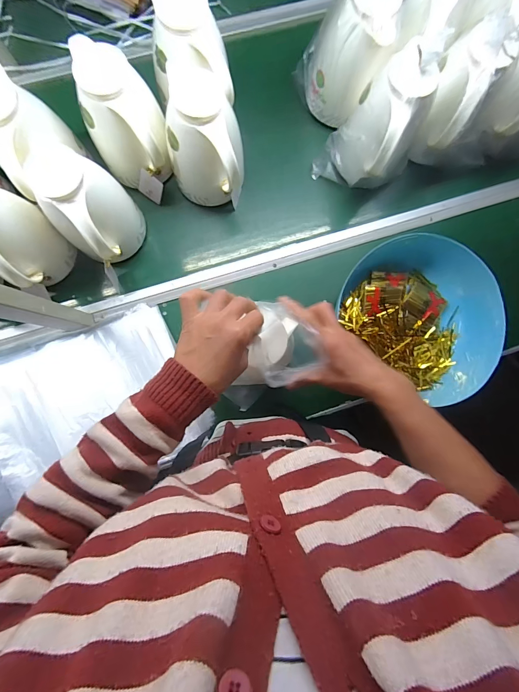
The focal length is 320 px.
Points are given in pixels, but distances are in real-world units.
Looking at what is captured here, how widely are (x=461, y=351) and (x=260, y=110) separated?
2.360 feet

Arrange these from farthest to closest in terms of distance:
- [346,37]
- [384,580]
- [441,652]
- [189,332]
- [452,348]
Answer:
1. [452,348]
2. [346,37]
3. [189,332]
4. [384,580]
5. [441,652]

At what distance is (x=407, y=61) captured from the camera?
1.758 ft

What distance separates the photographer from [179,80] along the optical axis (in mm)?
532

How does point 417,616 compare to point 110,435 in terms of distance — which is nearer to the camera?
point 417,616

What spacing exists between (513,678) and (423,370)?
605 mm

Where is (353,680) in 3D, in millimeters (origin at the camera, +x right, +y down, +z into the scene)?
(47, 167, 158)

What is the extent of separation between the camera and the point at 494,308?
2.136ft

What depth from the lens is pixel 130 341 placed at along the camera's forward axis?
68.4 centimetres

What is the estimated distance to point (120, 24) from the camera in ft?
2.449

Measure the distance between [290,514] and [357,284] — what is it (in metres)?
0.580

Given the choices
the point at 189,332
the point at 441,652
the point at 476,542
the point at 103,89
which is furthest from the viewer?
the point at 103,89

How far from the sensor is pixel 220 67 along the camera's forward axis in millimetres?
579

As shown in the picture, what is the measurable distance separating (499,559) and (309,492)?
0.131 meters

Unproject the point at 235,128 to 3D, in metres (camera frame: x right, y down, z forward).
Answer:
(-0.047, -0.417, 0.609)

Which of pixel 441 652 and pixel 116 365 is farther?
pixel 116 365

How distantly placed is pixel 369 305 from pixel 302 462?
0.500 metres

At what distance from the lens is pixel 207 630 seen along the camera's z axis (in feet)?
0.528

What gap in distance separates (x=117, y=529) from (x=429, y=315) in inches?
27.76

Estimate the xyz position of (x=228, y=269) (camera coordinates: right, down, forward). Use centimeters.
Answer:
(-6.9, -17.0, 70.9)

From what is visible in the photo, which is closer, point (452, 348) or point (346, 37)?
point (346, 37)

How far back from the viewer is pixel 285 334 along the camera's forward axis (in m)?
0.485

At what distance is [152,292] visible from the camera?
700mm
